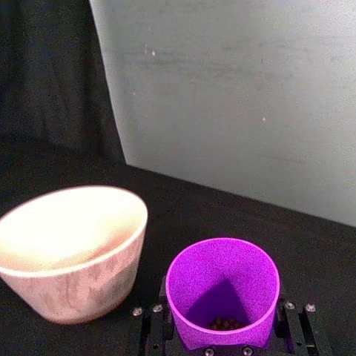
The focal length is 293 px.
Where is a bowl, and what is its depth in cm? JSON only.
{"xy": [75, 282], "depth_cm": 21.3}
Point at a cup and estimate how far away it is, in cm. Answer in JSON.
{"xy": [223, 285], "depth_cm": 16.3}
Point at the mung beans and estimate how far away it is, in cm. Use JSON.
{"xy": [223, 323], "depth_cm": 16.5}
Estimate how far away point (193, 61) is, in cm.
73.6
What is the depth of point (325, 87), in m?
0.602
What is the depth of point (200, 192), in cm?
45.6
